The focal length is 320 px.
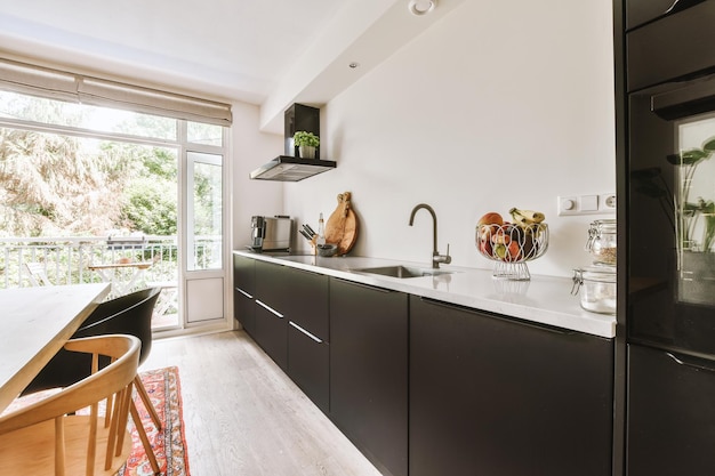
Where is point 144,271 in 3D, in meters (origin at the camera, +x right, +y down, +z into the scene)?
(-2.71, 0.42, 4.07)

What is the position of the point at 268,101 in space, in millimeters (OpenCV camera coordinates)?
(-965, -1494, 3486)

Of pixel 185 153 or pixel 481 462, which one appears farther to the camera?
pixel 185 153

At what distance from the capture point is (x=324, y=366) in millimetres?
1763

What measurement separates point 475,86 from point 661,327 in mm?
1387

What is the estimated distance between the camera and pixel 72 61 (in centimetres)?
276

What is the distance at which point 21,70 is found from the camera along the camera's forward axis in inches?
102

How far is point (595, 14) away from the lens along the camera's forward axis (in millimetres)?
1188

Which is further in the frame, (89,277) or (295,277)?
(89,277)

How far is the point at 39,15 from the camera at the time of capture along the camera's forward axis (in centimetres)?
221

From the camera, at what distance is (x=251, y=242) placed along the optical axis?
3666 millimetres

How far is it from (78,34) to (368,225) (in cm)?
264

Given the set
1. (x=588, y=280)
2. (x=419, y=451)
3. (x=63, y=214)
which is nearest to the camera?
(x=588, y=280)

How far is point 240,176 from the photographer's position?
3.62 m

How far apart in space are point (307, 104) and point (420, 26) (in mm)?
1433

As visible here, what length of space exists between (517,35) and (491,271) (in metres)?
1.08

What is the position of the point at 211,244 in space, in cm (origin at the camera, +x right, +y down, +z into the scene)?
(-166, 8, 365)

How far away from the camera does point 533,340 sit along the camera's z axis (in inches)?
31.9

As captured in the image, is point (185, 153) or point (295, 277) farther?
point (185, 153)

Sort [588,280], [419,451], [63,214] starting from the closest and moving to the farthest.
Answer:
[588,280] → [419,451] → [63,214]

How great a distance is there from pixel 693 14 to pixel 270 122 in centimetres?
339

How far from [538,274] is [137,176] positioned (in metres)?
6.25

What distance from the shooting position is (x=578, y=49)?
48.8 inches
